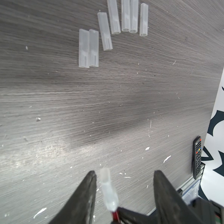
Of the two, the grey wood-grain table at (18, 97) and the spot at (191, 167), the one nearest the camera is the grey wood-grain table at (18, 97).
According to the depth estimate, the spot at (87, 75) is 6.6 in from the camera.
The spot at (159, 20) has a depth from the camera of 8.3 in.
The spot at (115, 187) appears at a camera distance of 10.1 in.
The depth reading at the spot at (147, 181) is 12.7 in.
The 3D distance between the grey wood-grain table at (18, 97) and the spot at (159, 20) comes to 9.4 in.
